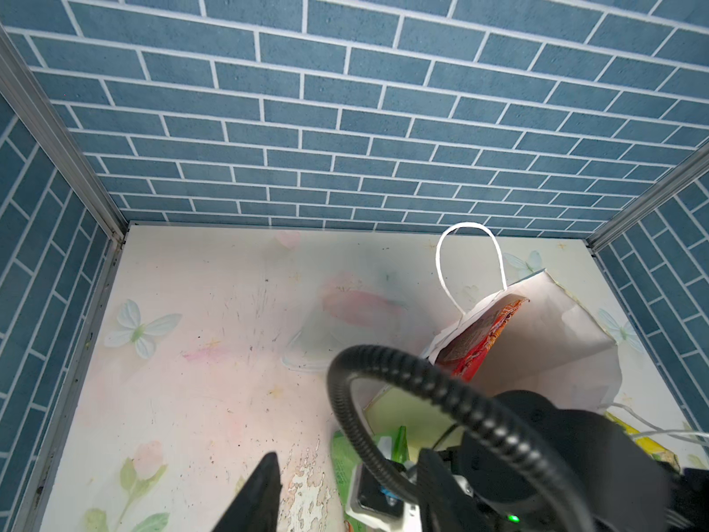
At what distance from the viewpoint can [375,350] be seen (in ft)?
0.281

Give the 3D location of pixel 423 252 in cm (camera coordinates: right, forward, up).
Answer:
(16.0, 70.5, 2.5)

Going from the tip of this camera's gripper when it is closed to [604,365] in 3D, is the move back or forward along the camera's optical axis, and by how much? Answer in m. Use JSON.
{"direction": "forward", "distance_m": 0.238}

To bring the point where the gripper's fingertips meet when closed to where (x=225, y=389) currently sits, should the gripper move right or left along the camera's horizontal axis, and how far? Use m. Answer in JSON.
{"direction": "left", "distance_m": 0.209}

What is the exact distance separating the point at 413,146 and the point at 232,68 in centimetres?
31.5

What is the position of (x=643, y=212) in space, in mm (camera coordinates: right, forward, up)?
(704, 751, 120)

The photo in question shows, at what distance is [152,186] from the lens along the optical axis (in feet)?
1.903

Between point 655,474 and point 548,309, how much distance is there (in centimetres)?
29.2

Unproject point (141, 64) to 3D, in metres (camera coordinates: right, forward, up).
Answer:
(-0.294, 0.422, 0.258)

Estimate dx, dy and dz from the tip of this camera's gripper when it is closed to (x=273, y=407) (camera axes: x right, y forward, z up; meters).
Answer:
(-0.131, 0.378, -0.160)

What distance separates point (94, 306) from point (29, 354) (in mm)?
123

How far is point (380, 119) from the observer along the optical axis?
0.517 meters

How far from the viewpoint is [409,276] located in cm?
66.1

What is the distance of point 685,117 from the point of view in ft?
1.908

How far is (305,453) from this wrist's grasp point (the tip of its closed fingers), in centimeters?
42.0

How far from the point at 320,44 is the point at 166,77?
22.4cm

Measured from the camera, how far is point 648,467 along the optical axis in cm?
12.1

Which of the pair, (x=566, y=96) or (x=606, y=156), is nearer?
(x=566, y=96)

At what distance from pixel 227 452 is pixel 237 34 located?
0.544m

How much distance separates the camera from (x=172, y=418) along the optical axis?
436mm

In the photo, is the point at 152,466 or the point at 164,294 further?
the point at 164,294

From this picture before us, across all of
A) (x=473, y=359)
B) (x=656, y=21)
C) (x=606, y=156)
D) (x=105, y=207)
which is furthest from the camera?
(x=606, y=156)

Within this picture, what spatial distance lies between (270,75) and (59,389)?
57.0cm

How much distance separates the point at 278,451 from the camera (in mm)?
440

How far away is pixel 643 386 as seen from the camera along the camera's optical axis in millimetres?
630

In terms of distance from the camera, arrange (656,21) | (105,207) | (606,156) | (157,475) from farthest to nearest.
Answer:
(606,156), (105,207), (656,21), (157,475)
